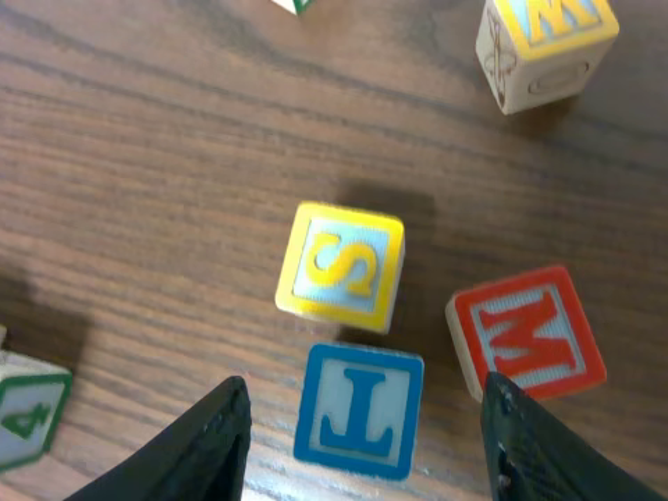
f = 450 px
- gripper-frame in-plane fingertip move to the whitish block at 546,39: Right 5cm, up 7cm
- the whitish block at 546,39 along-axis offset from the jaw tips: 7cm
